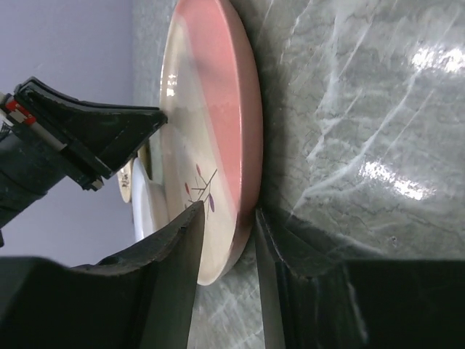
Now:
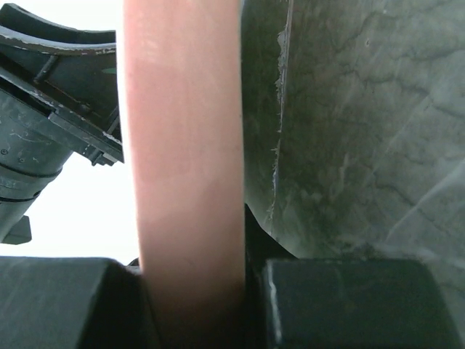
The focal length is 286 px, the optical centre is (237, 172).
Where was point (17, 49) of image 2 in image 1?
moved
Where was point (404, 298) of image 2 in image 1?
on the gripper
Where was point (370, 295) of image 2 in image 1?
on the gripper
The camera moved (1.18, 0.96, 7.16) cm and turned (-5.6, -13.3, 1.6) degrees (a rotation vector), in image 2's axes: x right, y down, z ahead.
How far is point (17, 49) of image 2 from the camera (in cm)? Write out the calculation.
In image 1: it moved, so can't triangulate
Depth by eye ~ 12.6 cm
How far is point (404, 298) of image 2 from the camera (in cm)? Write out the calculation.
In image 1: it moves with the camera, so can't triangulate
Depth by eye ~ 3.1 cm
